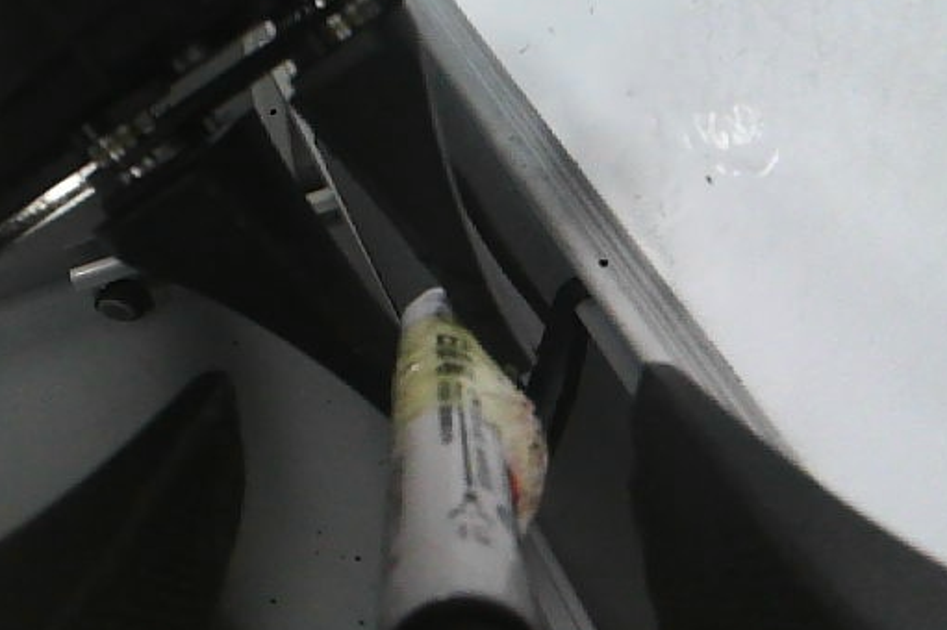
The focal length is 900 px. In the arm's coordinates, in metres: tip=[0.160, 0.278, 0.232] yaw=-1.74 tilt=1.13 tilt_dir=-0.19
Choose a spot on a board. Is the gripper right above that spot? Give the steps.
Board: at (808, 41)
Going straight down, the gripper lands at: (449, 439)
Gap right in the image ≈ 0.105 m
Gap up in the image ≈ 0.144 m
Image right, in the arm's axes = (cos(yaw), sin(yaw)) = (cos(-1.74), sin(-1.74)) = (-0.168, -0.986)
Image up, in the arm's axes = (-sin(yaw), cos(yaw)) = (0.986, -0.168)
Move = gap right · image right + gap up · image up = 0.105 · (-0.168, -0.986) + 0.144 · (0.986, -0.168) = (0.124, -0.128) m
Goal = tip + move = (0.160, 0.278) + (0.124, -0.128) = (0.284, 0.150) m
Distance to move = √(0.124² + (-0.128)²) = 0.178 m
Lined up (within 0.02 m)? 0.178 ≥ 0.02, so no
